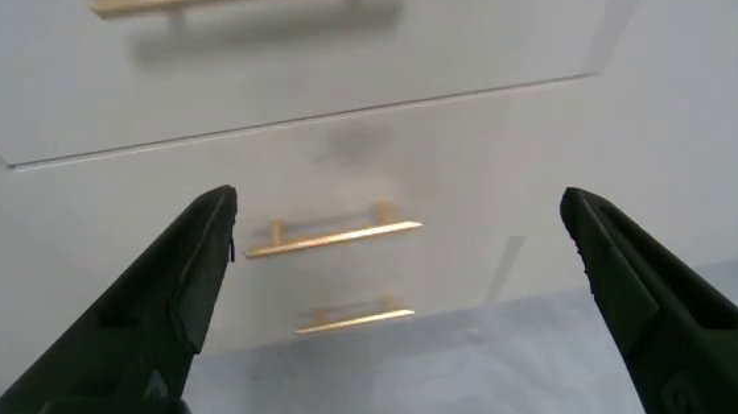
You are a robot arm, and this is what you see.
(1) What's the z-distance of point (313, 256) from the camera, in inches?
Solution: ~19.3 in
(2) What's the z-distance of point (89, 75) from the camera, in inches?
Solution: ~10.5 in
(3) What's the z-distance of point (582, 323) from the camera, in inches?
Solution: ~31.5 in
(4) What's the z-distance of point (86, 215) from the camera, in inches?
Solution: ~14.3 in
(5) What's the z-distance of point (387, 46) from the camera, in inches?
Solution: ~11.5 in
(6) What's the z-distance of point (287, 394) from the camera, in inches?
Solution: ~29.9 in
